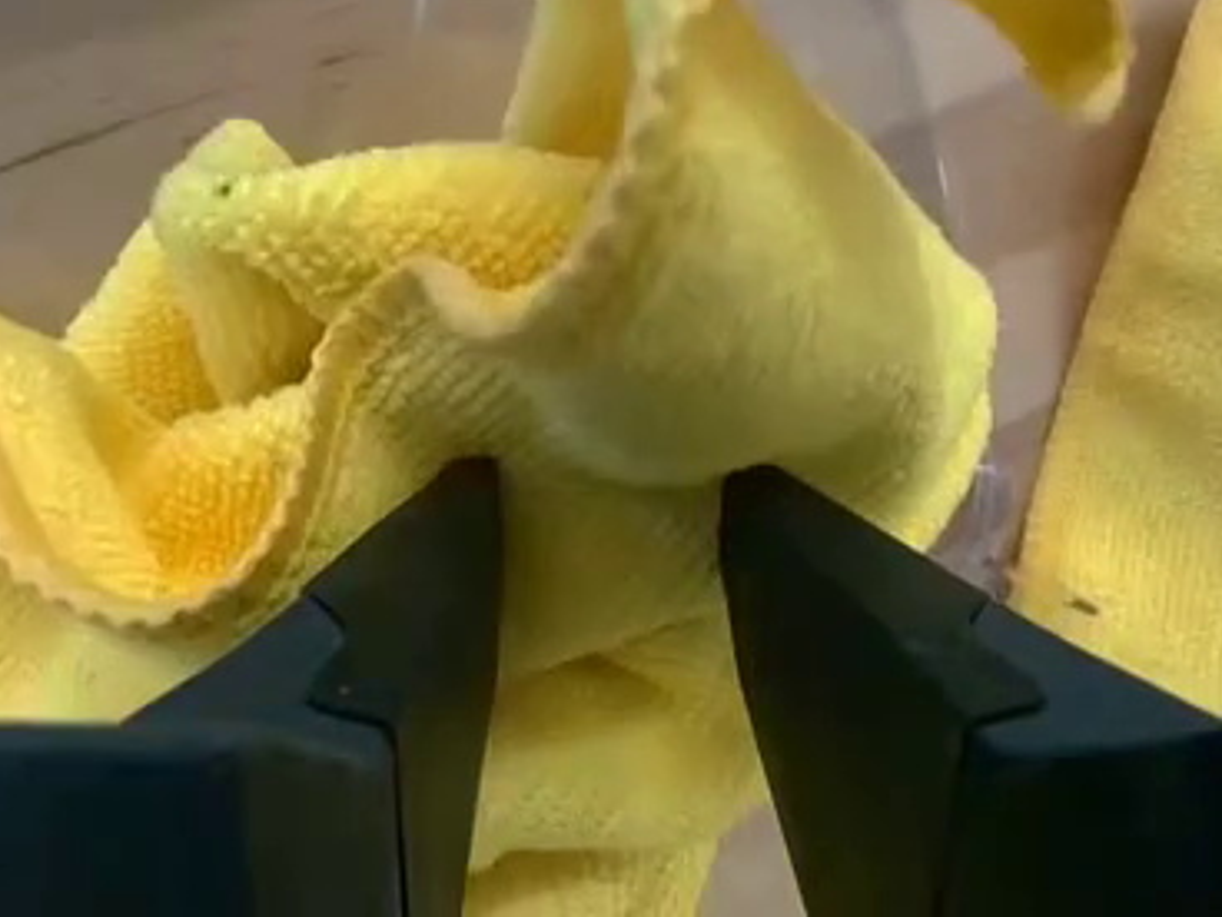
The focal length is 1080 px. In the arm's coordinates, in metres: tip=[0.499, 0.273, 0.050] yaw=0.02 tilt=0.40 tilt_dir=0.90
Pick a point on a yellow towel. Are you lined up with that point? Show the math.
Yellow towel: pixel (552, 320)
Going straight down, the gripper lands at: (625, 516)
Gap right in the picture ≈ -0.014 m
Gap up in the picture ≈ 0.021 m
Picture right, in the arm's axes = (cos(yaw), sin(yaw)) = (cos(0.02), sin(0.02)) = (1.000, 0.020)
Picture up, in the arm's axes = (-sin(yaw), cos(yaw)) = (-0.020, 1.000)
Move = gap right × picture right + gap up × picture up = -0.014 × (1.000, 0.020) + 0.021 × (-0.020, 1.000) = (-0.014, 0.021) m
New position = tip + move = (0.499, 0.273) + (-0.014, 0.021) = (0.485, 0.294) m
Length of the move = √((-0.014)² + 0.021²) = 0.025 m
Lined up (within 0.02 m)? 0.025 ≥ 0.02, so no
